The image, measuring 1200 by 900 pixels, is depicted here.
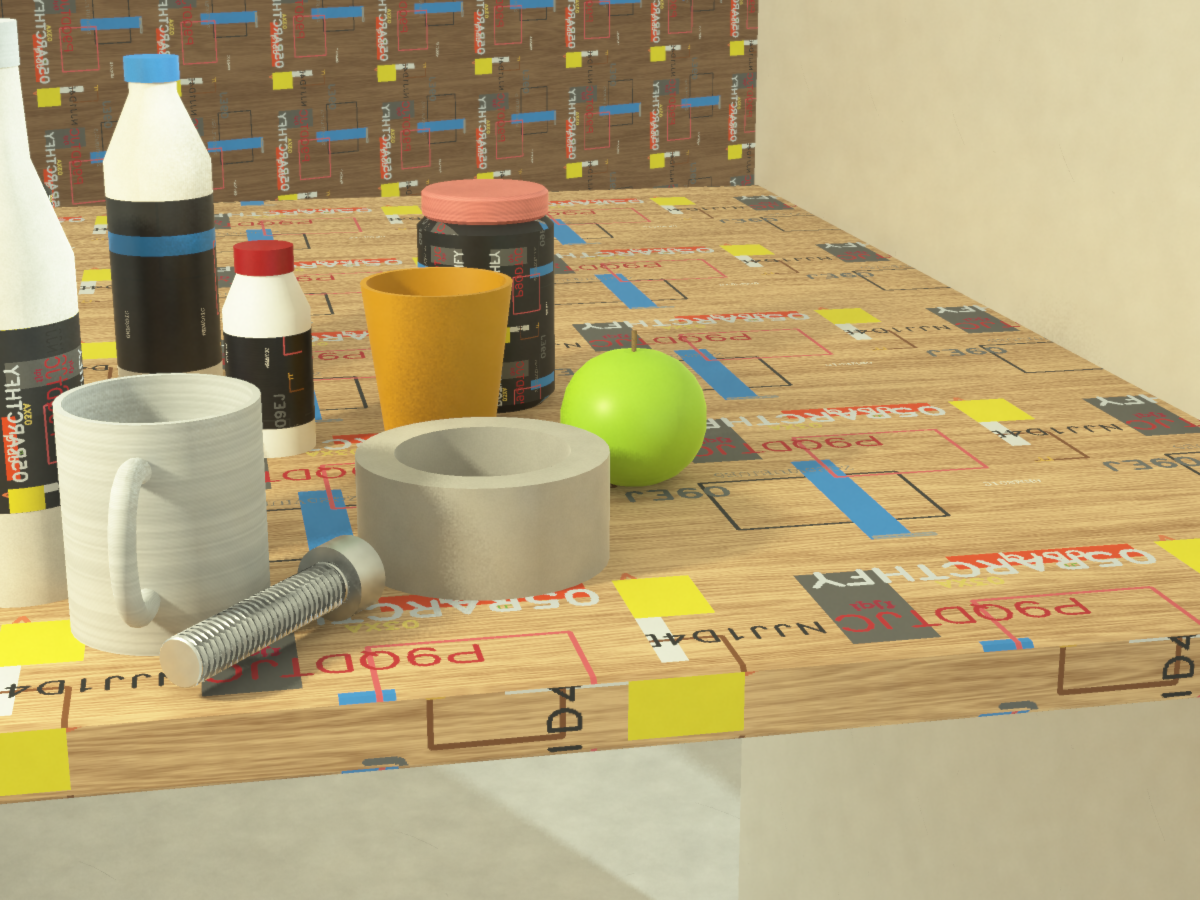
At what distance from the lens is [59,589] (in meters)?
0.799

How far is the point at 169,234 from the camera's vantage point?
3.551ft

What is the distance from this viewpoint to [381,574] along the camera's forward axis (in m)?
0.779

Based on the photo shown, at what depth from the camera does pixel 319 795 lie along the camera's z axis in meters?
2.519

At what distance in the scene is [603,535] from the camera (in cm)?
83.3

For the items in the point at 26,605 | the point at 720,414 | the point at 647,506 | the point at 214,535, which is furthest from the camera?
the point at 720,414

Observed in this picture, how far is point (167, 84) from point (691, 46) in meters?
4.643

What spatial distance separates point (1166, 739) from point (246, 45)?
3949mm

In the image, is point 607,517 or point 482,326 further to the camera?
point 482,326

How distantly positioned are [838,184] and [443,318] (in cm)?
75.8

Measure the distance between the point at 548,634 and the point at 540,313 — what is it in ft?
1.119

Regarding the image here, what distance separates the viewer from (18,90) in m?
0.762

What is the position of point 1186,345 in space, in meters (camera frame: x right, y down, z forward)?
(0.323, -0.058, 1.076)

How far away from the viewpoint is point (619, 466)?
0.924 meters

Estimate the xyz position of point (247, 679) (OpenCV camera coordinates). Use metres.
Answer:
(-0.130, 0.085, 0.722)

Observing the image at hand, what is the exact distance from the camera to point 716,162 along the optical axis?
575.3cm

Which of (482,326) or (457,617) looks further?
(482,326)
